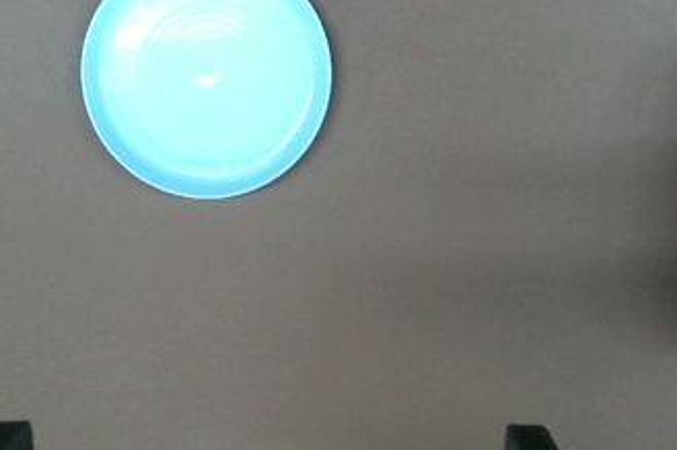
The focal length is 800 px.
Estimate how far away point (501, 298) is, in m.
0.63
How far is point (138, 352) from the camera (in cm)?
63.2
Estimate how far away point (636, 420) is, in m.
0.64
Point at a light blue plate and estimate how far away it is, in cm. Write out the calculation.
Location: (204, 66)
Opposite edges: (81, 72), (330, 72)
Apparent size = 330 - 81 = 249 px
Real size: about 18.4 cm
Depth = focal length * real size / apparent size = 800 * 18.4 / 249 = 59.1 cm
